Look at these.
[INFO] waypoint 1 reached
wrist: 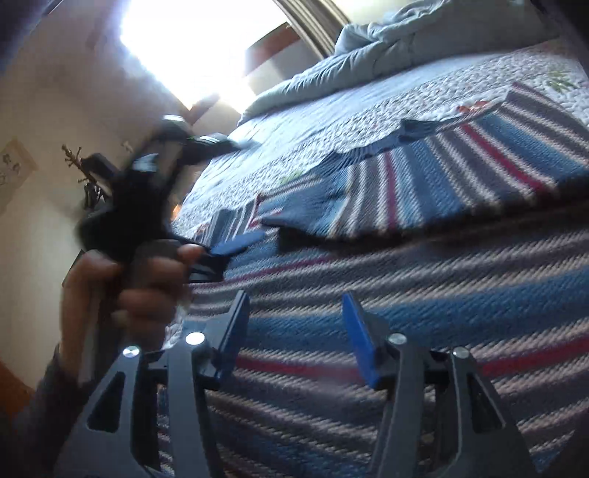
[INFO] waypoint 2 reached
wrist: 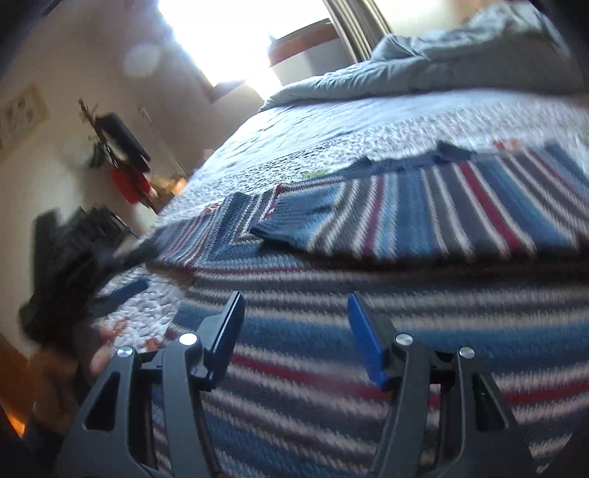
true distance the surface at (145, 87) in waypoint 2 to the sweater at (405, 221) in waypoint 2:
116.1 inches
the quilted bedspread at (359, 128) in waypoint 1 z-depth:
15.0 inches
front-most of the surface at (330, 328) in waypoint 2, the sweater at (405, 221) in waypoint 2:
The surface at (330, 328) in waypoint 2
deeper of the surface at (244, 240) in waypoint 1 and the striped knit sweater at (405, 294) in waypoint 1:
The surface at (244, 240) in waypoint 1
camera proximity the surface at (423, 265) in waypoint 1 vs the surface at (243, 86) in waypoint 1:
The surface at (423, 265) in waypoint 1
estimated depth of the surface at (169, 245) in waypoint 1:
6.4 inches
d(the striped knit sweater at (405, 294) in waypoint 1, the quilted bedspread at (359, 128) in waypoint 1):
14.0 inches
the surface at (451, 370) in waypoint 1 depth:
2.0 inches
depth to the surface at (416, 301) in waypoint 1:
4.7 inches
